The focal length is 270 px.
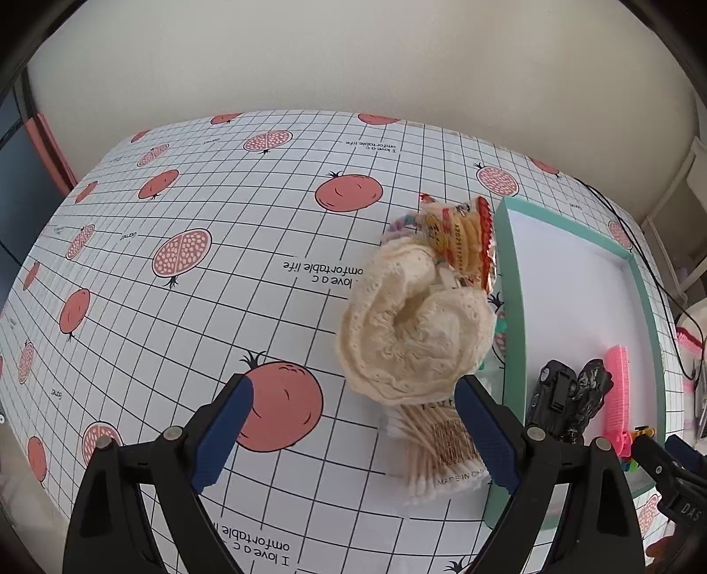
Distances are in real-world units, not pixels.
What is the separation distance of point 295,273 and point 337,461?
0.143 meters

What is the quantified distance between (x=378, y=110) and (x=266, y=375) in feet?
1.499

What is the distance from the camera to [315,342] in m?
0.186

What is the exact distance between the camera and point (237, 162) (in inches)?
11.77

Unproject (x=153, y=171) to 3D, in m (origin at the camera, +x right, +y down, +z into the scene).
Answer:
(-0.317, -0.210, 0.311)

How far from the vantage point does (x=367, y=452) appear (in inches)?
5.96

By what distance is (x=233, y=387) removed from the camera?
91 millimetres

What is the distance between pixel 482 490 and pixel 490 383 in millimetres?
78

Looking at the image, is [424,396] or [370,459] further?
[370,459]

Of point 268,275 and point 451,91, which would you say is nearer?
point 268,275

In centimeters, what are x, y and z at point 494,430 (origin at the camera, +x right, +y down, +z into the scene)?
(4.5, 4.1, 7.2)

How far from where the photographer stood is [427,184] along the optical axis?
27.1cm

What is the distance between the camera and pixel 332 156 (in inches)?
11.66

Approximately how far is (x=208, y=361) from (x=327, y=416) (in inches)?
3.79

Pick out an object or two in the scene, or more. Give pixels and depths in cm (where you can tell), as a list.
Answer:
- tray (508, 283): 19.5 cm
- red-edged snack packet (464, 239): 13.2 cm
- cream lace cloth (411, 327)

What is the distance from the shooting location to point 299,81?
0.366 m

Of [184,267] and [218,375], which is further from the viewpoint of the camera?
[184,267]

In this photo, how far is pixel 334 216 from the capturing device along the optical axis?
0.244 metres
